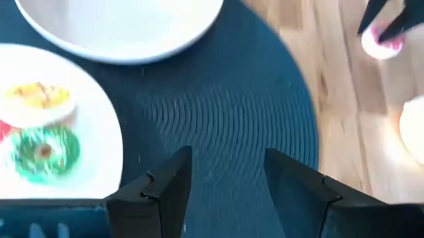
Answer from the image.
the white plate at (x=93, y=139) lateral displacement from the jaws (cm) = 11.1 left
lateral correction for the yellow donut at (x=38, y=99) = left
jaw tips to the green donut at (x=43, y=152) forward along the gripper's pointing direction (cm) = 4.5
the white plate at (x=93, y=139) offset from fingertips along pointing direction (cm) = 6.6
the green donut at (x=43, y=152) left-right relation to gripper = left
